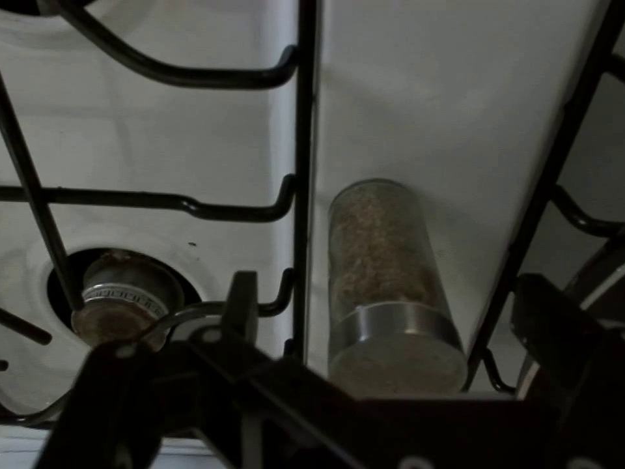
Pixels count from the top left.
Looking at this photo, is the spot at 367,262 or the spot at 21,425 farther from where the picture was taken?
spot at 21,425

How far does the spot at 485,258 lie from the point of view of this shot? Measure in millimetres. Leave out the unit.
243

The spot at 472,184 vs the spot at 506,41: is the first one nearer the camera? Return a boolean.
False

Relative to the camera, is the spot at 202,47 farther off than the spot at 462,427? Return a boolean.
True

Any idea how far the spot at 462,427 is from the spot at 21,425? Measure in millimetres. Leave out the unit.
321

